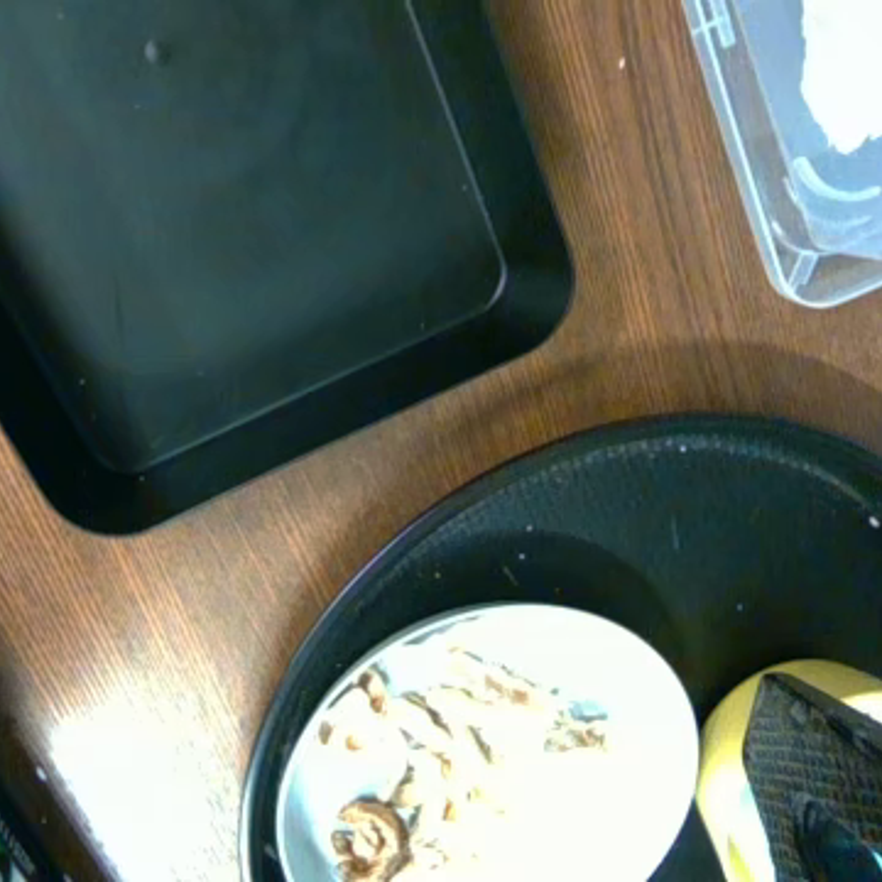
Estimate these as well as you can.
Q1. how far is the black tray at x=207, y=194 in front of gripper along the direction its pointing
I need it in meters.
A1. Still 0.214 m.

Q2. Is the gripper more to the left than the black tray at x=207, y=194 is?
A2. no

